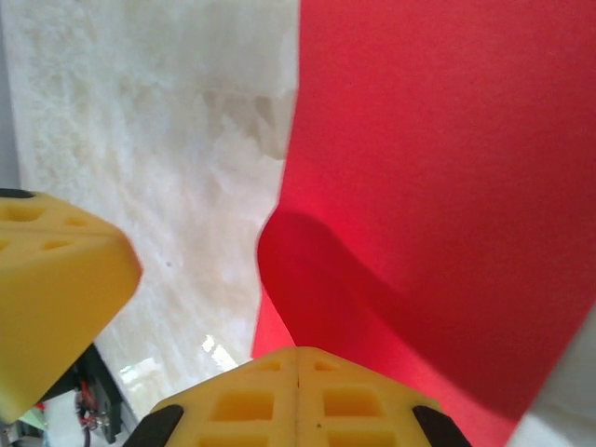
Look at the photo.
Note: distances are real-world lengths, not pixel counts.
Measured point to point, point (x=463, y=385) and point (x=188, y=259) are 140 mm apart.
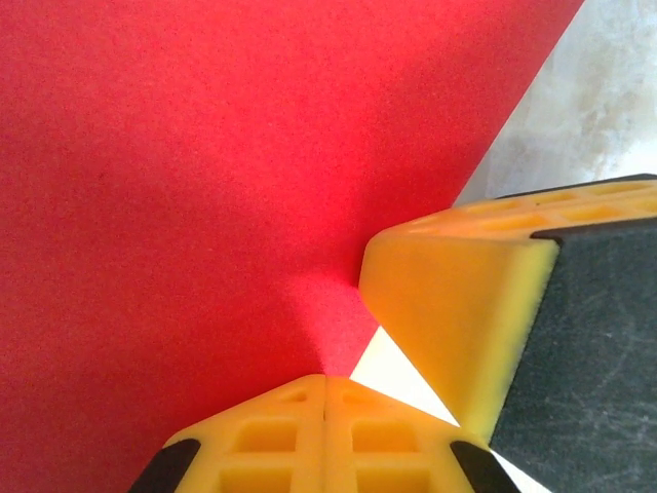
Measured point to point, point (x=383, y=67) and point (x=364, y=335) are 60 mm apart.
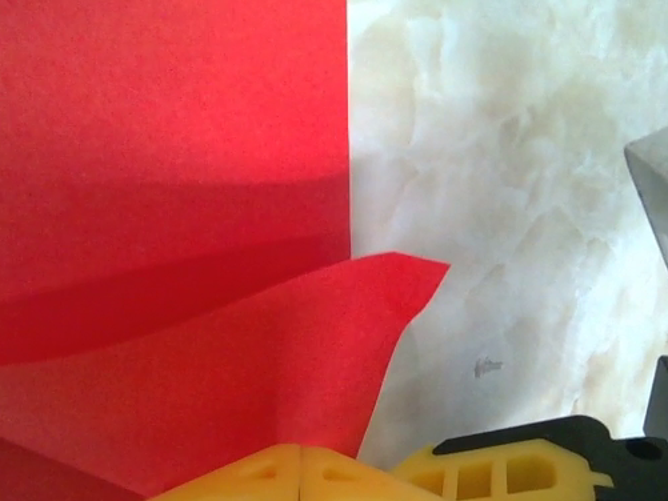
Measured point to point, point (x=512, y=356) and point (x=490, y=468) are 70 mm apart.
